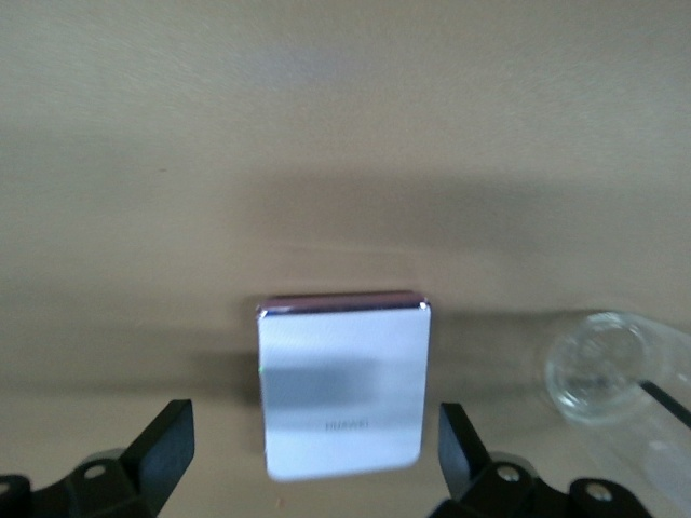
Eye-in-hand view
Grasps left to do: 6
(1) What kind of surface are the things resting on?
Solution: A plain beige surface
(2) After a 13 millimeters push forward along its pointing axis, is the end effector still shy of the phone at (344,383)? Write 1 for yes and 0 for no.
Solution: 1
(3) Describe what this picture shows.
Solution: A pale, shiny Huawei device stands between two black gripper fingers on a beige surface, with a clear glass holding a dark stick on the right.
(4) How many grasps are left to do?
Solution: 6 grasps
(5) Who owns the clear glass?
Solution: Can't tell from the photo
